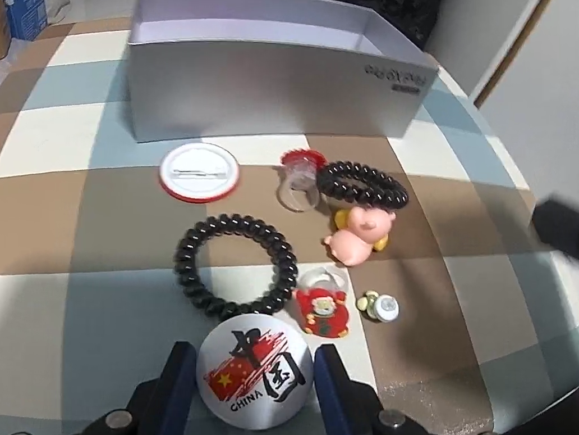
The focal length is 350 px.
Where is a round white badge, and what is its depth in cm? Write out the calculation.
Position in the image: (254, 362)
Edges: (254, 313), (254, 429)
Apparent size = 429 - 313 = 116 px
True size ≈ 4.2 cm
Distance = focal length * true size / apparent size = 350 * 4.2 / 116 = 12.7 cm
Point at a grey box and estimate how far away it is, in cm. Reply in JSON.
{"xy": [217, 60], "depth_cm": 14.6}
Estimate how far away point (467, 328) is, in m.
0.156
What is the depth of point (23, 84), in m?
0.195
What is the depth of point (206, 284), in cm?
14.6
